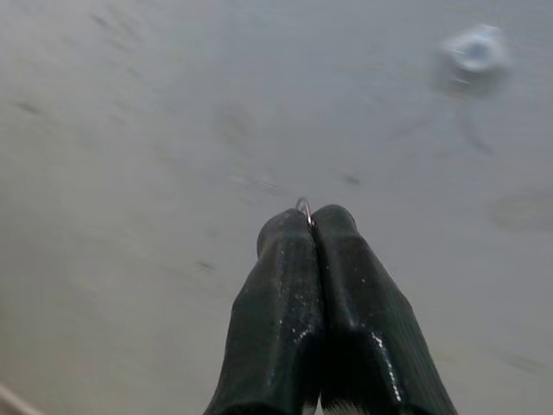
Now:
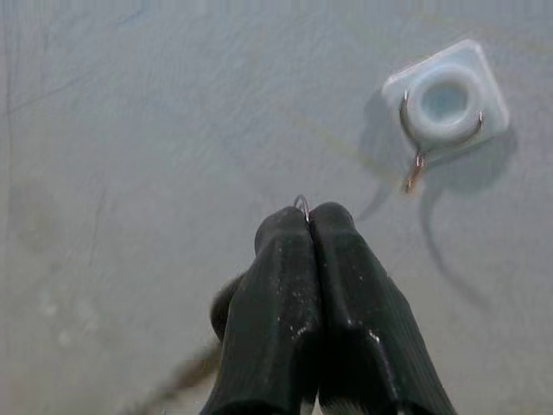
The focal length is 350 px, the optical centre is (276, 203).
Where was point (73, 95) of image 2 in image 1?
[253, 61]
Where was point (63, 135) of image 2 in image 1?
[245, 83]
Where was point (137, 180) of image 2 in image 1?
[289, 107]
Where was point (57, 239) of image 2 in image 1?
[235, 144]
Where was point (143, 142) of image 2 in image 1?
[295, 86]
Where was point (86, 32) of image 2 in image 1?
[265, 27]
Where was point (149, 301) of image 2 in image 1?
[291, 174]
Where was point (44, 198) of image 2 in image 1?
[229, 120]
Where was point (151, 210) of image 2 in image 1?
[296, 123]
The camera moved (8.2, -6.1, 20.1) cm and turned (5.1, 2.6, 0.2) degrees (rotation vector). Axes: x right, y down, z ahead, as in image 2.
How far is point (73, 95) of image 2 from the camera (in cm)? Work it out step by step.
In image 1: (253, 61)
Lens distortion: small
Corrected for the turn = (253, 61) rotated by (-5.1, -2.6, -0.2) degrees = (238, 96)
Disparity in x = 238 - 73 = 165 px
Pixels from centre = 238 - 276 = -38 px
Depth = (focal length * move right - pixels from centre * move ahead) / disparity = (350 * 8.2 - (-38) * 20.1) / 165 = (2870 - (-763.8)) / 165 = 3633.8 / 165 = 22.0 cm
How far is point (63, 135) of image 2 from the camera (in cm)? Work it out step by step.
In image 1: (245, 83)
Lens distortion: small
Corrected for the turn = (245, 83) rotated by (-5.1, -2.6, -0.2) degrees = (230, 117)
Disparity in x = 230 - 63 = 167 px
Pixels from centre = 230 - 276 = -46 px
Depth = (focal length * move right - pixels from centre * move ahead) / disparity = (350 * 8.2 - (-46) * 20.1) / 167 = (2870 - (-924.6)) / 167 = 3794.6 / 167 = 22.7 cm
